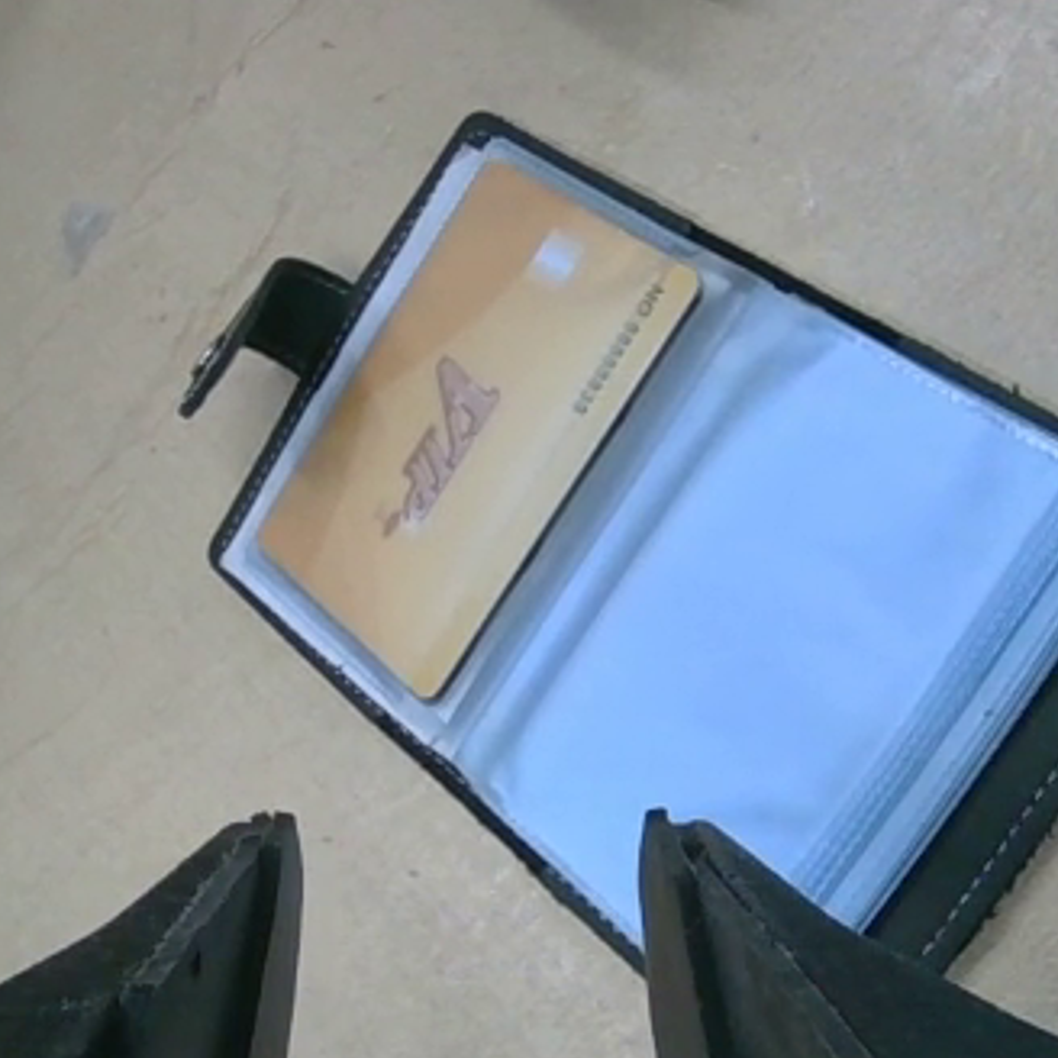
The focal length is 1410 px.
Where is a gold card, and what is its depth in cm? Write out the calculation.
Location: (537, 317)
Edge pixels: (337, 621), (599, 218)
Size in pixels = √((599 - 337)² + (621 - 218)²) = 481 px
Actual size ≈ 8.6 cm
Depth = focal length · actual size / size in pixels = 1410 · 8.6 / 481 = 25.2 cm
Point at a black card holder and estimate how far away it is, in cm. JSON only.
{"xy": [308, 301], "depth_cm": 27.5}
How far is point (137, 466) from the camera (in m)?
0.305
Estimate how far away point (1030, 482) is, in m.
0.195
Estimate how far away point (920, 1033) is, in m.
0.082
